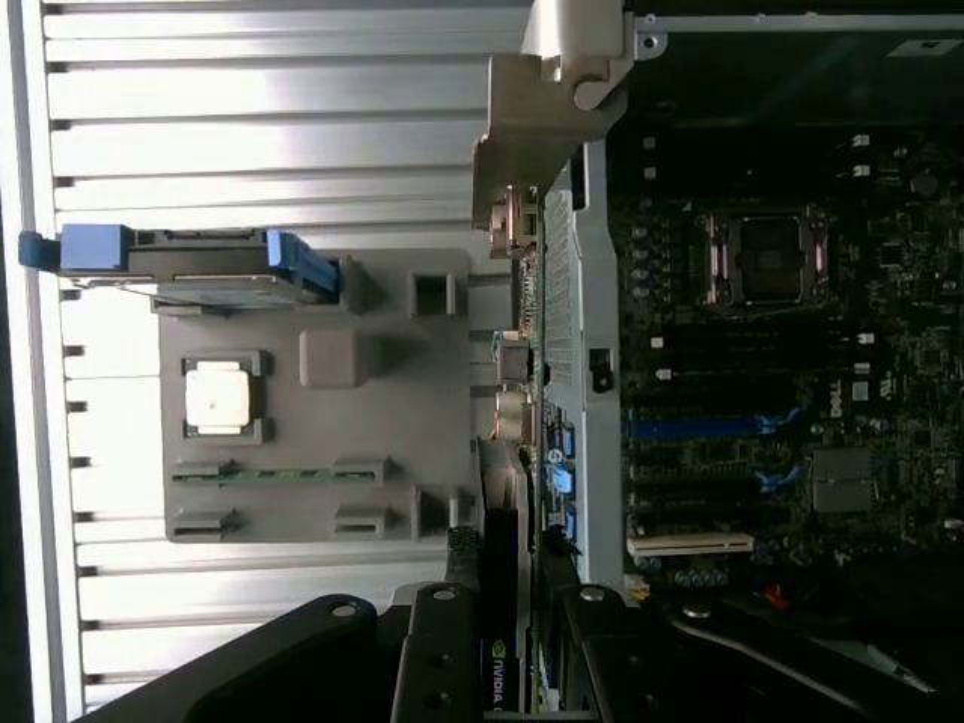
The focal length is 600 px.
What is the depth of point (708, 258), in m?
0.412
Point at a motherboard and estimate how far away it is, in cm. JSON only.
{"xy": [791, 383], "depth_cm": 41.8}
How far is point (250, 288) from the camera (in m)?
0.301
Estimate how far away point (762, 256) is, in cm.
41.2
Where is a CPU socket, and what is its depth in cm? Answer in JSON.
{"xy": [768, 252], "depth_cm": 41.3}
